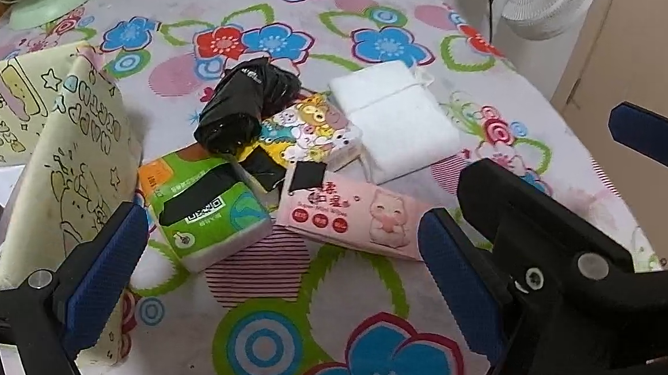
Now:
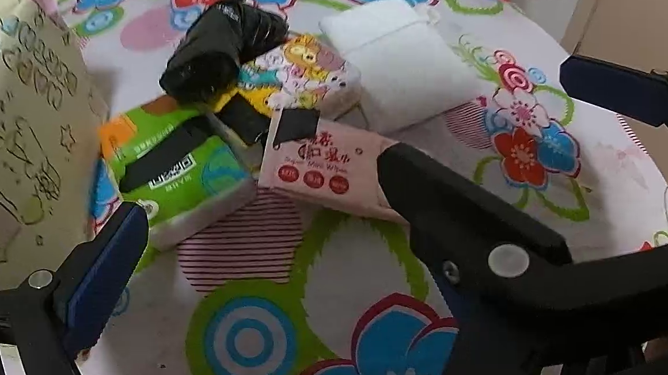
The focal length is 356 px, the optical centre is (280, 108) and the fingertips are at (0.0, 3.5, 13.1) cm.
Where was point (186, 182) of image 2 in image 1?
[217, 219]
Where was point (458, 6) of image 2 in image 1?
[452, 63]
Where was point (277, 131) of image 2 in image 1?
[292, 181]
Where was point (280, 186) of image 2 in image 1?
[293, 225]
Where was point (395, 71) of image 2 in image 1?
[391, 129]
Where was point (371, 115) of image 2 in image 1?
[369, 168]
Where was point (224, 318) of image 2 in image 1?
[244, 329]
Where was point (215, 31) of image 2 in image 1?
[241, 93]
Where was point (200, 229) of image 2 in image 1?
[225, 256]
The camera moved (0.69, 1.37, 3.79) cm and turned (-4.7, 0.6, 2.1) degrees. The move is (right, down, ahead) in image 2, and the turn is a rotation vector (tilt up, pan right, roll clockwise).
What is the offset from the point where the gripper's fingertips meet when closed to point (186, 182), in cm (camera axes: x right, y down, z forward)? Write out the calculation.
Same point in image 1: (217, 219)
Lens distortion: small
Without the rotation = (217, 219) rotated by (4.7, -0.6, -2.1) degrees = (218, 190)
Disparity in x = 218 − 186 = 32 px
Pixels from centre = 218 − 280 = -62 px
Depth = (focal length × move right − pixels from centre × move ahead) ÷ disparity = (356 × 0.69 − (-62) × 3.79) ÷ 32 = (245.64 − (-234.98)) ÷ 32 = 480.62 ÷ 32 = 15.0 cm
Right of the camera ≈ -4.1 cm
Down from the camera ≈ 3.3 cm
From the fingertips = (right, down, depth) − fingertips = (-4.1, 3.3, 15.0) − (0.0, 3.5, 13.1) = (-4.1, -0.2, 1.9) cm
Would closing now pinch that exact spot? no
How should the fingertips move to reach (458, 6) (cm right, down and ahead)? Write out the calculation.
Same point in image 1: (452, 63)
Lens distortion: too large to triangulate
Depth by eye ≈ 27.1 cm
Right of the camera ≈ 15.4 cm
Down from the camera ≈ -8.8 cm
From the fingertips = (right, down, depth) − fingertips = (15.4, -8.8, 27.1) − (0.0, 3.5, 13.1) = (15.4, -12.3, 14.0) cm
Would closing now pinch that exact spot? no
